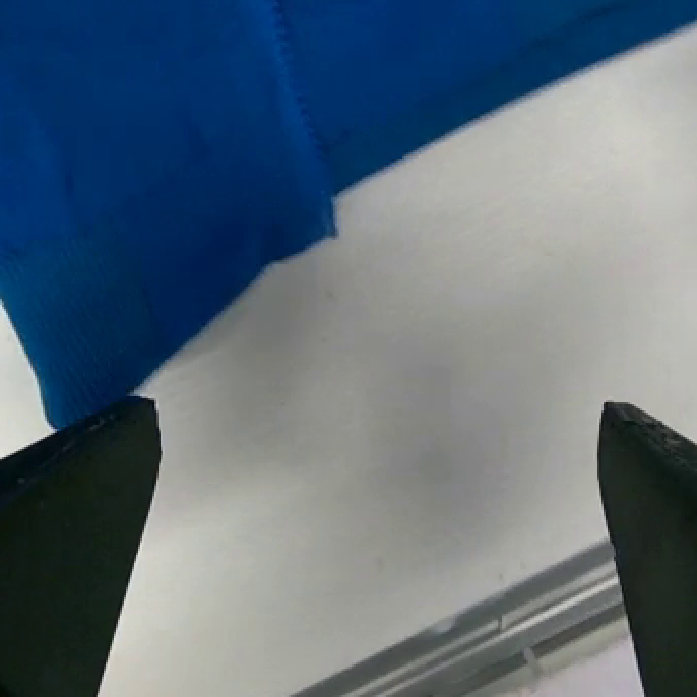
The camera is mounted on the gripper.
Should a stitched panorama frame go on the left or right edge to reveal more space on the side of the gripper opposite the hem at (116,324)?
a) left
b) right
b
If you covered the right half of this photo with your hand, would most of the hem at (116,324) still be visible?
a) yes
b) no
a
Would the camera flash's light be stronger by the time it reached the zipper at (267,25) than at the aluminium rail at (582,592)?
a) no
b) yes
b
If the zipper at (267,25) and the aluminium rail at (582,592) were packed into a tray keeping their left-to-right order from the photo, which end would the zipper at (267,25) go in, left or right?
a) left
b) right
a
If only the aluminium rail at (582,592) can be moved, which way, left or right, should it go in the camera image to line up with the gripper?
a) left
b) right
a
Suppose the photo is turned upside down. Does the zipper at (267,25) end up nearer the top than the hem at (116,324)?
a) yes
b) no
b
